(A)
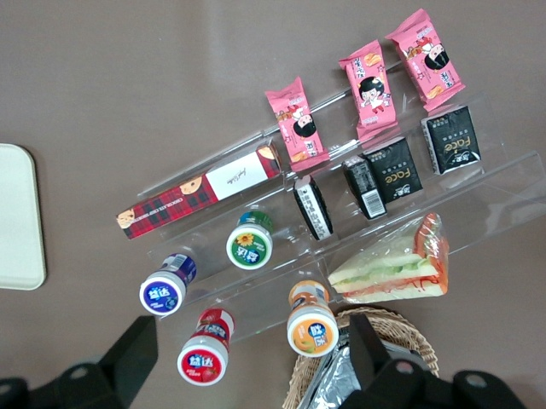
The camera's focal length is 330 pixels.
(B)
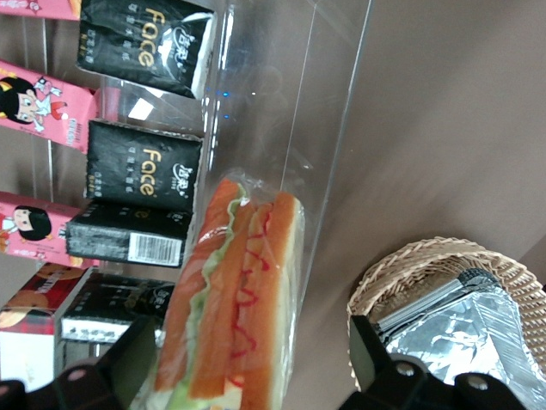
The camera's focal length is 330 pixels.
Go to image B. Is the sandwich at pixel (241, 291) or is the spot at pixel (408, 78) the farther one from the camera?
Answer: That would be the spot at pixel (408, 78).
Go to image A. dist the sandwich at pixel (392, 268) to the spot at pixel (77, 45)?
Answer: About 0.561 meters apart.
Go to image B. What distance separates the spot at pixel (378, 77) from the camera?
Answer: About 0.325 meters from the camera.
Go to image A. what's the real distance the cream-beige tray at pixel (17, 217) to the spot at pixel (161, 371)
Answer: Roughly 0.392 meters.
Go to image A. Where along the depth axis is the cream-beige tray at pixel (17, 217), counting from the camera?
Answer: 0.578 meters from the camera.
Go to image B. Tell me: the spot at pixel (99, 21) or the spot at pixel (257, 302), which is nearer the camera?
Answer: The spot at pixel (257, 302) is nearer the lens.
